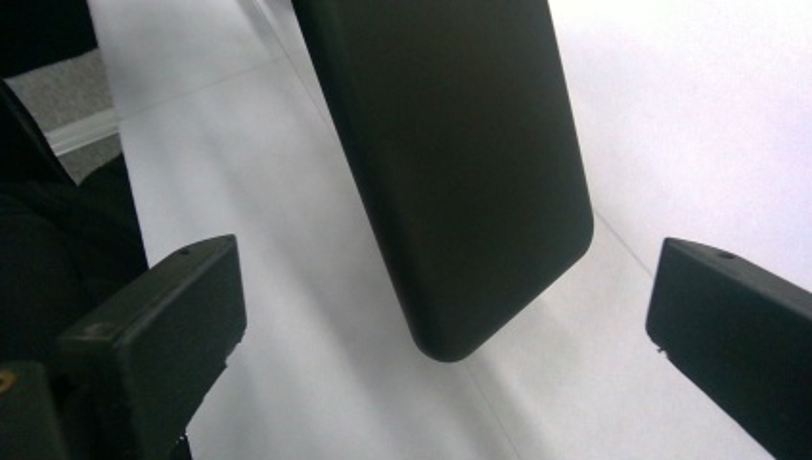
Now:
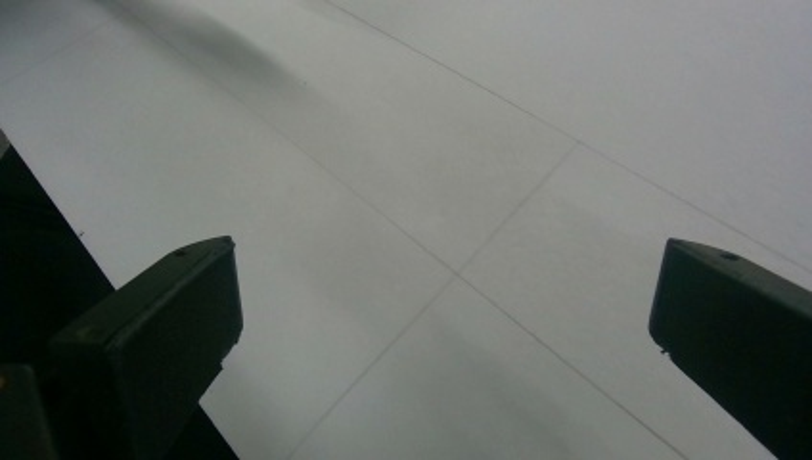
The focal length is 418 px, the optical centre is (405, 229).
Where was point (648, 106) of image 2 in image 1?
out of view
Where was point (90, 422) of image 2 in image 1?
on the gripper
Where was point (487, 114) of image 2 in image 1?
hidden
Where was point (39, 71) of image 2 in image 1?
[183, 108]
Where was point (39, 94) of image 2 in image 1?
[176, 137]
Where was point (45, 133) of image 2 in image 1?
[169, 190]
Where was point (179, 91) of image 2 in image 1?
[320, 187]
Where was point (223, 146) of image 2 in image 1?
[353, 286]
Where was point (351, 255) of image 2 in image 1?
out of view
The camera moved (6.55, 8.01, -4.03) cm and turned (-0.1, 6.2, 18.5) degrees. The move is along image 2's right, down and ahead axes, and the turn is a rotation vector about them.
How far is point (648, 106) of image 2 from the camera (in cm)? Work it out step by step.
Same point in image 1: out of view, so can't triangulate
Depth ≈ 21.1 cm
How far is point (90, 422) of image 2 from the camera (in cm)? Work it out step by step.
Same point in image 1: it moves with the camera, so can't triangulate
Depth ≈ 5.6 cm
